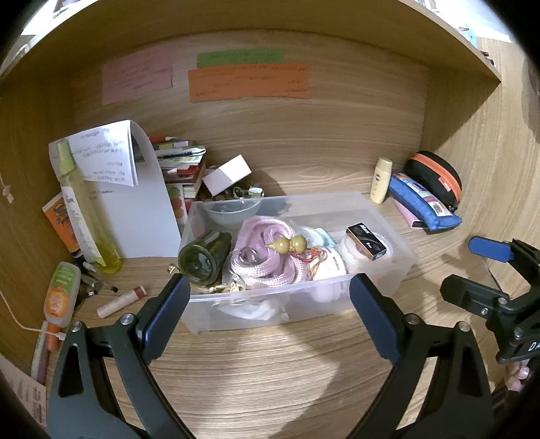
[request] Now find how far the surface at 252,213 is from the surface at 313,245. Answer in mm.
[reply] roughly 98 mm
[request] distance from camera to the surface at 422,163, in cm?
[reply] It's about 34.3 cm away.
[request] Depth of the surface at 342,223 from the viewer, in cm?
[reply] Somewhere near 34.1 cm.
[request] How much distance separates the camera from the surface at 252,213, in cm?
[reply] Roughly 30.1 cm.
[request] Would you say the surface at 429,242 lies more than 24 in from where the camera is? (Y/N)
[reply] N
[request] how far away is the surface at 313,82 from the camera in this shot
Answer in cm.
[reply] Depth: 30.7 cm.
